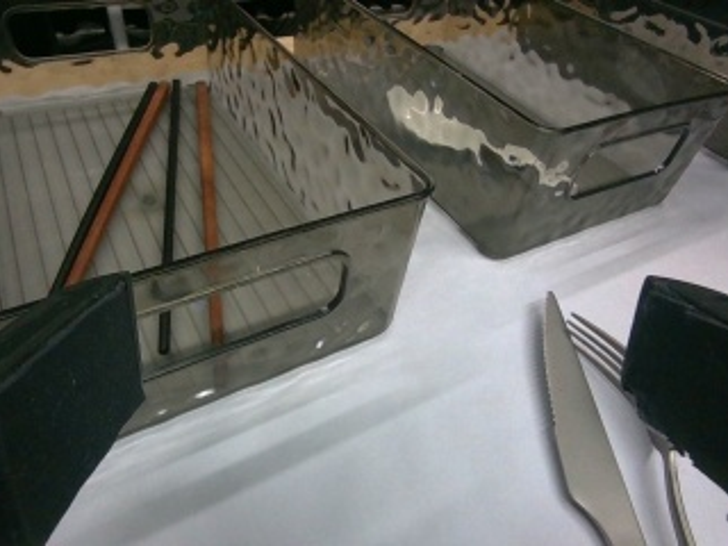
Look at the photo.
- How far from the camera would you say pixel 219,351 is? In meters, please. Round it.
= 0.17
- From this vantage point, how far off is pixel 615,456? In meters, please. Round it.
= 0.19
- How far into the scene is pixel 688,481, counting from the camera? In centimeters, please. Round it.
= 19
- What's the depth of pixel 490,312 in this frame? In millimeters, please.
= 239
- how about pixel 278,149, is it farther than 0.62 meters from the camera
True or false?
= False.
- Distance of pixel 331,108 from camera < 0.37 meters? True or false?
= True.
